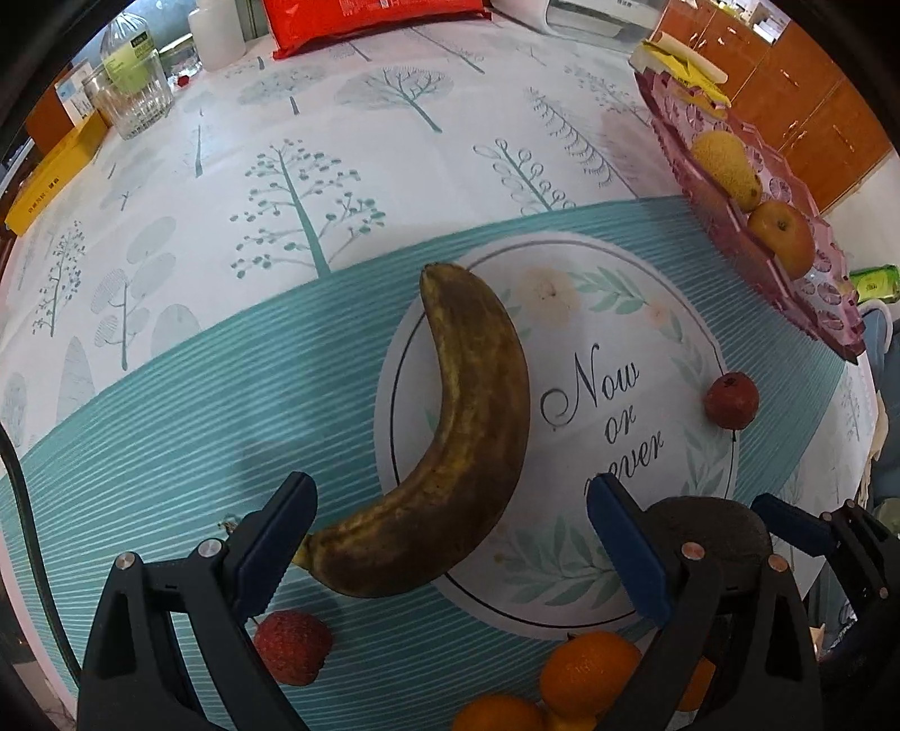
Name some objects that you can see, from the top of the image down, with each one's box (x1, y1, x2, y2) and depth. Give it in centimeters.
brown banana: [294, 263, 530, 597], 10.3 cm
small red fruit: [703, 372, 759, 430], 12.9 cm
small red fruit: [253, 610, 333, 687], 8.5 cm

